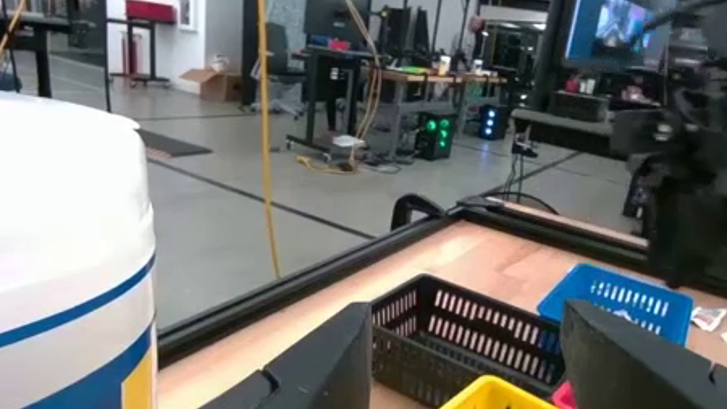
Q1. What is the depth value of the black frame rail @ (298, 280)?
[A] 25.4 centimetres [B] 51.4 centimetres [C] 103.8 centimetres [D] 209.6 centimetres
A1. B

Q2. Depth reading at the surface at (365, 222)?
[A] 333.1 centimetres [B] 615.2 centimetres
A2. A

Q3. Where along the depth axis is the surface at (201, 193), counting from the camera?
[A] 974.6 centimetres [B] 343.1 centimetres [C] 578.3 centimetres
A3. B

Q4. What distance separates the surface at (81, 133) from the camera?
[A] 62.4 centimetres [B] 132.3 centimetres [C] 29.4 centimetres [D] 13.9 centimetres
A4. D

Q5. Give me the range from the camera to the surface at (369, 107).
[A] 195.9 centimetres [B] 489.0 centimetres [C] 309.5 centimetres [D] 124.0 centimetres
A5. B

Q6. In terms of distance to the camera, which is greater: the surface at (595, 138) or the surface at (716, 149)?
[A] the surface at (595, 138) [B] the surface at (716, 149)
A6. A

